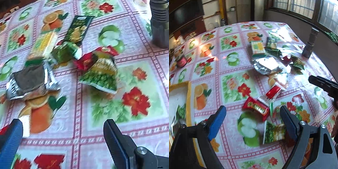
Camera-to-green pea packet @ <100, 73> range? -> 19 cm
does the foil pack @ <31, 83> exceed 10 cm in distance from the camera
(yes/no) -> yes
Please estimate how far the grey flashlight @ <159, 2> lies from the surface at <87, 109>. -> 18 cm
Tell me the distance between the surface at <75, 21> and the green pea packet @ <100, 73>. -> 18 cm
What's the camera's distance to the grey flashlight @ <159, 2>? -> 17 cm
